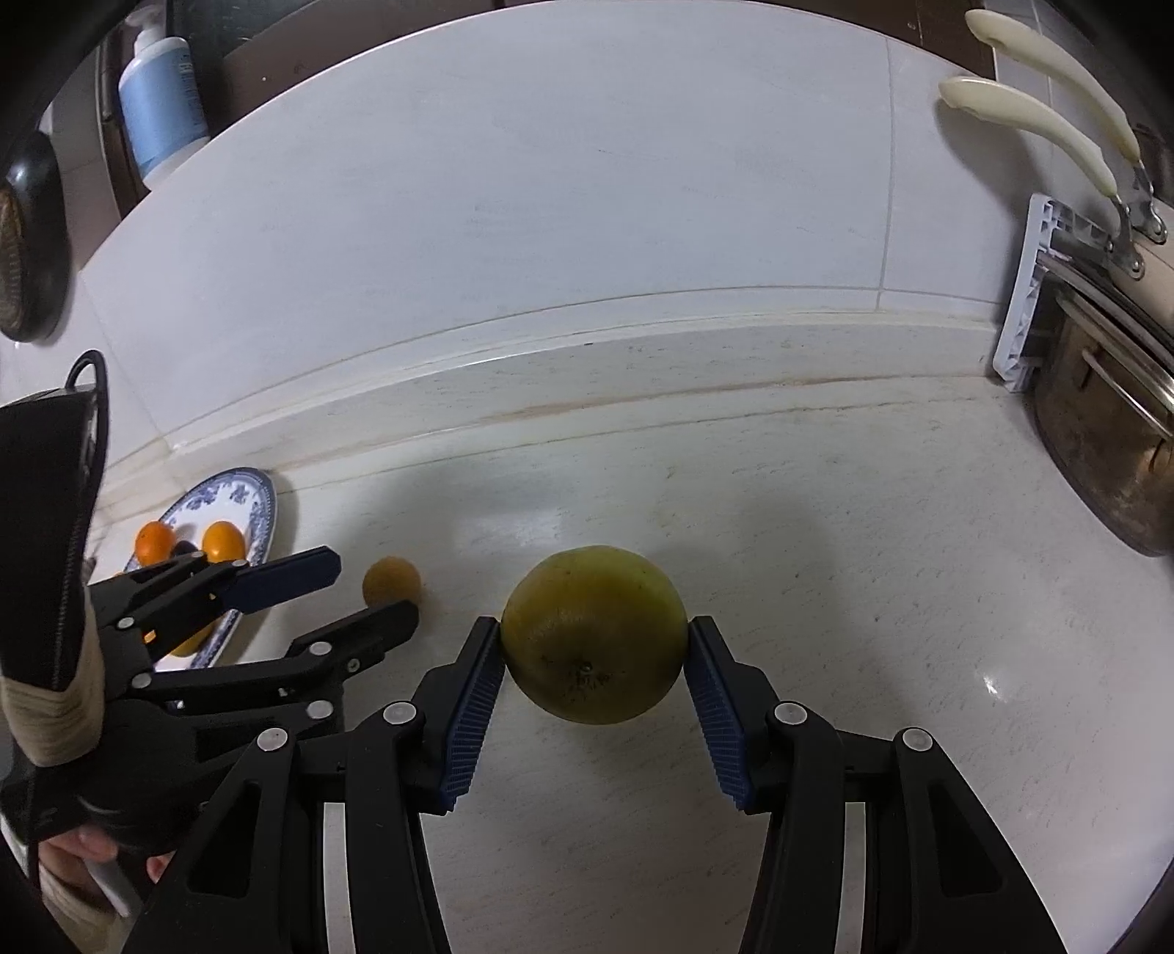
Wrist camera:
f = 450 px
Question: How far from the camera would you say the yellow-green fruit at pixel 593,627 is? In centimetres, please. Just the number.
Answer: 10.0

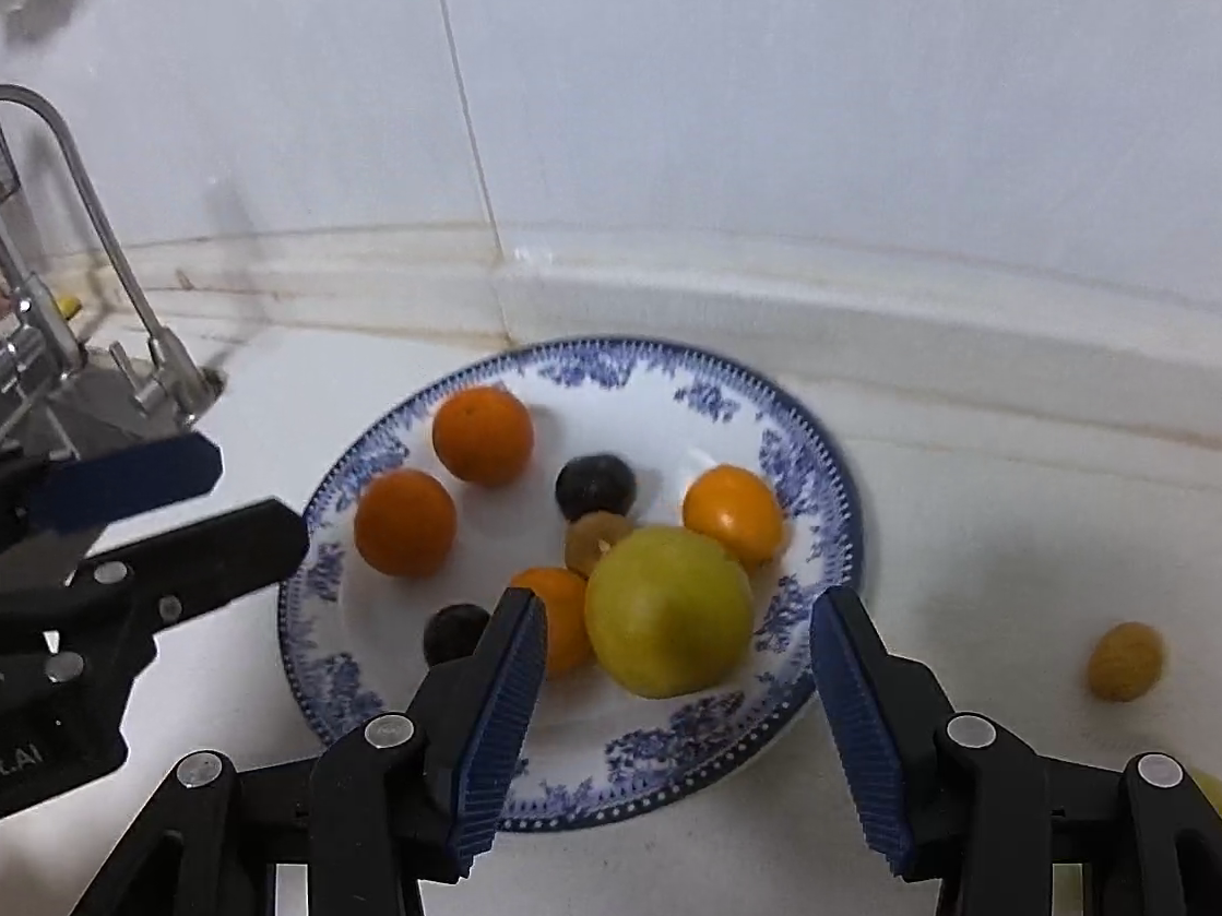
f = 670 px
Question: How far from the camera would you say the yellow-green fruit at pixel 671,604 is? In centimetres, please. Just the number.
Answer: 16.6

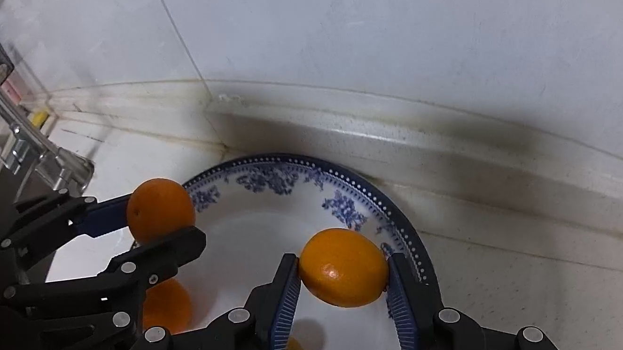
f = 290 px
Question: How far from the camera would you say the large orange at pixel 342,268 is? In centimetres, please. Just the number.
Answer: 10.4

